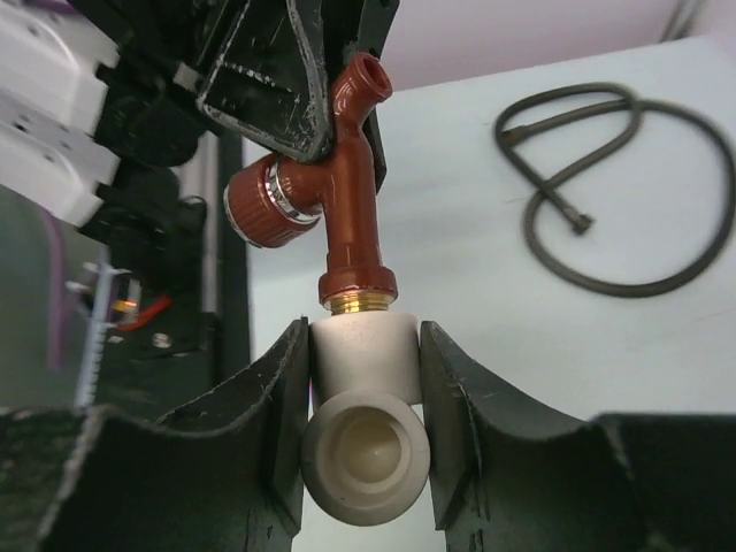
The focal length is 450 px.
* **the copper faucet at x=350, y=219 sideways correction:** left by 0.3 inches
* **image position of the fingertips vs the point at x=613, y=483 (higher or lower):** higher
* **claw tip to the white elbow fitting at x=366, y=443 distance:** 1.5 inches
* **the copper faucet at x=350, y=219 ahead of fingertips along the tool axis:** 1.3 inches
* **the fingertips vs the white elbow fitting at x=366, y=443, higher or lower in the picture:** higher
